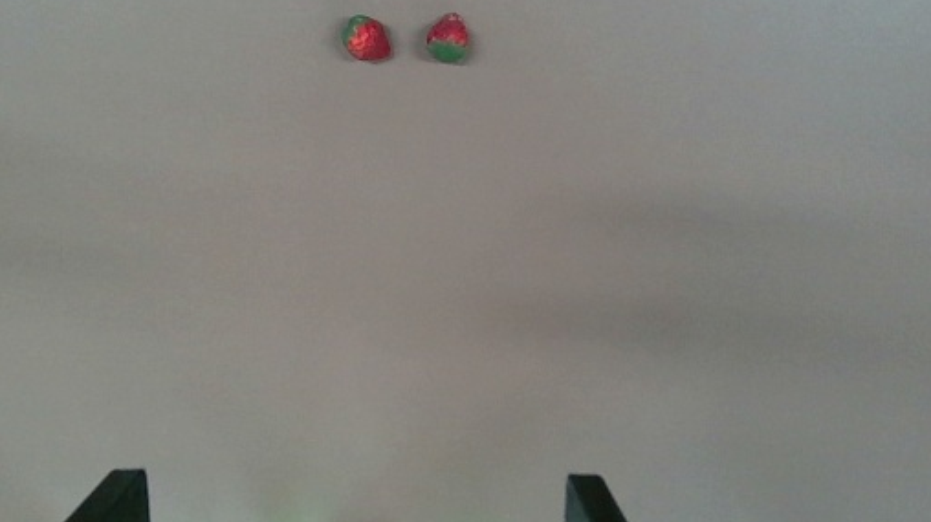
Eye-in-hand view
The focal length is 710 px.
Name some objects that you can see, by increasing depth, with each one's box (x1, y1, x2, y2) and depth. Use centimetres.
red strawberry: [425, 13, 469, 64], 53.5 cm
red strawberry: [341, 15, 392, 62], 53.8 cm

